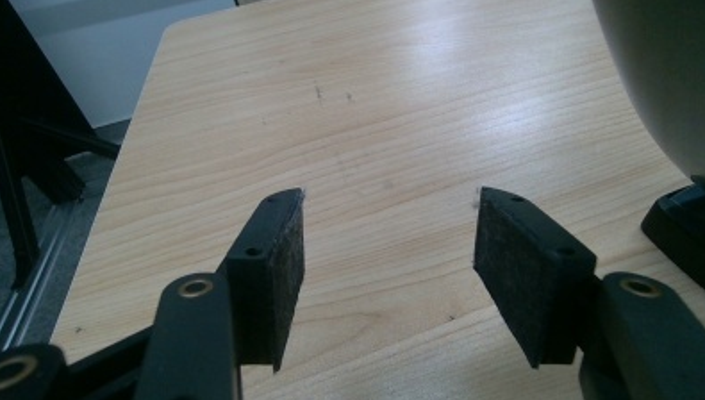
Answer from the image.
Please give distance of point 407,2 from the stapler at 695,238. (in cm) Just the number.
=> 35.2
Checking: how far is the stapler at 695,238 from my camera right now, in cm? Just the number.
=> 13.9
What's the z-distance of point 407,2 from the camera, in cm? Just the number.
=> 40.4
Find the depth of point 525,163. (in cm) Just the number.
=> 20.3
